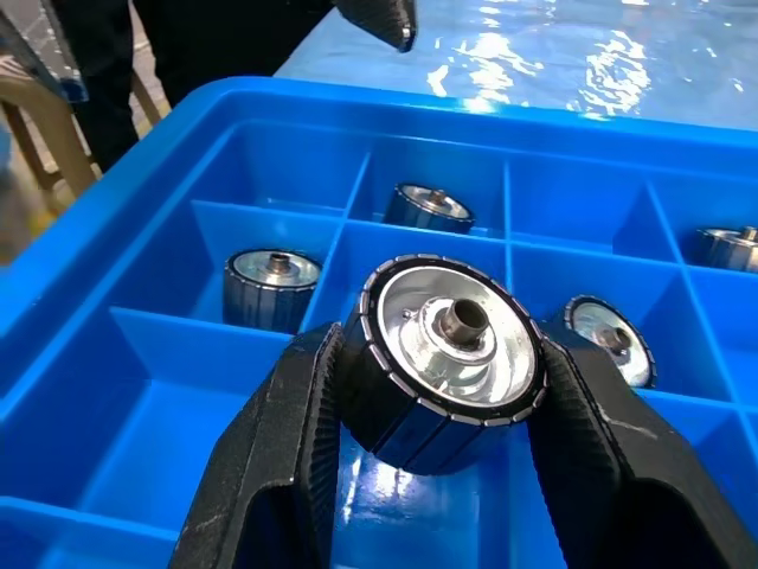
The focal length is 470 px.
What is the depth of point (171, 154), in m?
0.15
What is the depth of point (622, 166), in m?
0.17
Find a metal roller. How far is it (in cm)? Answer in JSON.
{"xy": [441, 368], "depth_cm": 7.8}
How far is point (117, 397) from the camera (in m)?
0.13
